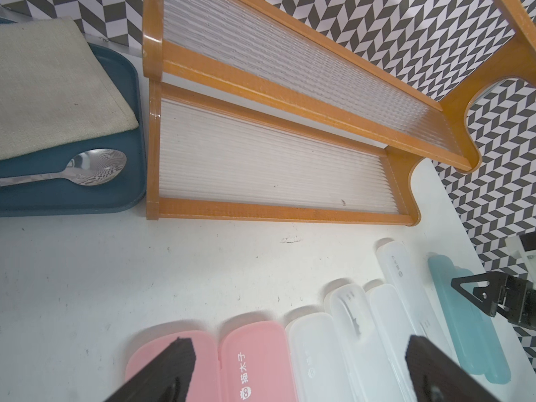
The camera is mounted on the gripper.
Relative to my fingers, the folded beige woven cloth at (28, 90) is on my left.
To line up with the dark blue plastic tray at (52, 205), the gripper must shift left.
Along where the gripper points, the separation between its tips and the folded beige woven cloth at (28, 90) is 8in.
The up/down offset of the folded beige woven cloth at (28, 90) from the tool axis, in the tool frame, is 4in up.
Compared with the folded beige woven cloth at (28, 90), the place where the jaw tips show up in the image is lower.
